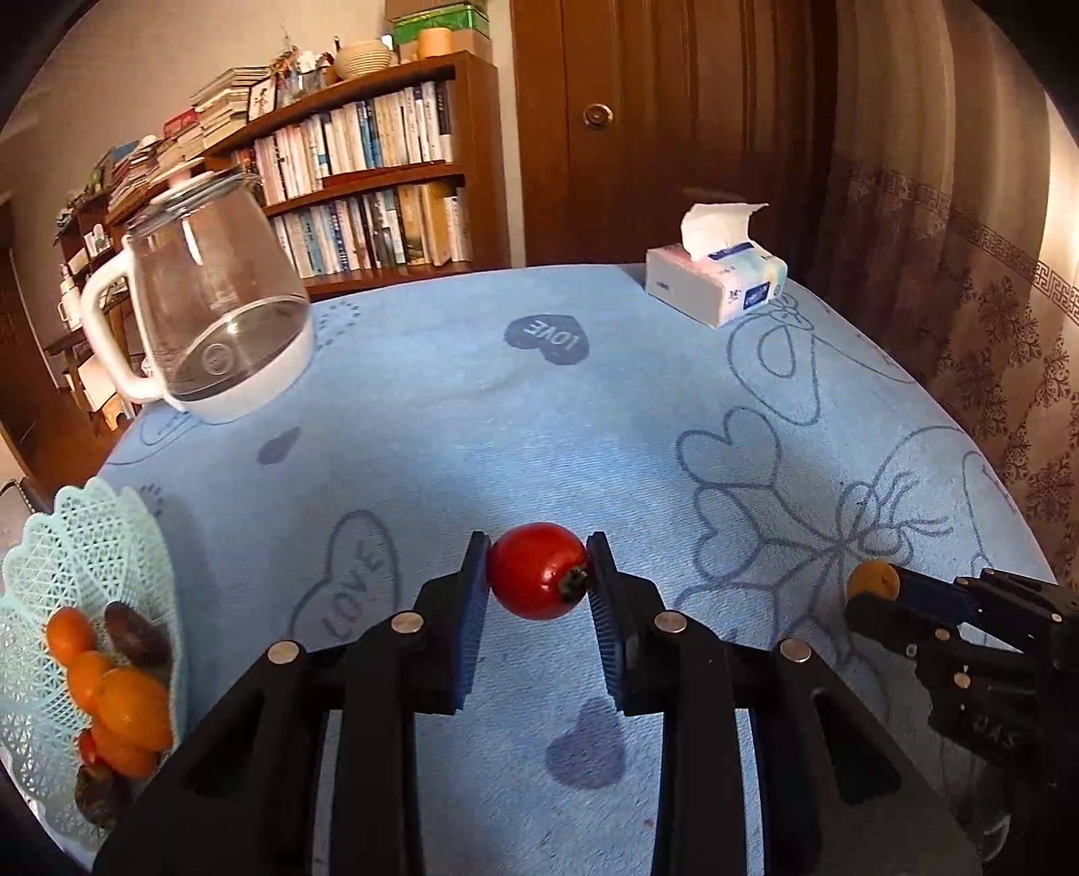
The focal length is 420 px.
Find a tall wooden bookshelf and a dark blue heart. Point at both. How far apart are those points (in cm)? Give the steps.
Tall wooden bookshelf: at (473, 162), depth ≈ 74.8 cm
Dark blue heart: at (556, 335), depth ≈ 32.1 cm
Difference in the image plane ≈ 54.3 cm
Depth difference = 74.8 - 32.1 = 42.7 cm
Straight-line distance = √(difference in the image plane² + depth difference²) = √(54.3² + 42.7²) = 69.1 cm
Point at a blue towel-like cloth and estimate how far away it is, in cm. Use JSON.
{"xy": [743, 460], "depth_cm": 22.0}
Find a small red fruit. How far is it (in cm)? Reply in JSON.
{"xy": [537, 567], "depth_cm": 10.4}
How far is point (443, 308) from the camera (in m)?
0.362
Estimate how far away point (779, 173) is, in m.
0.778
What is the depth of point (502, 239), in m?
1.004
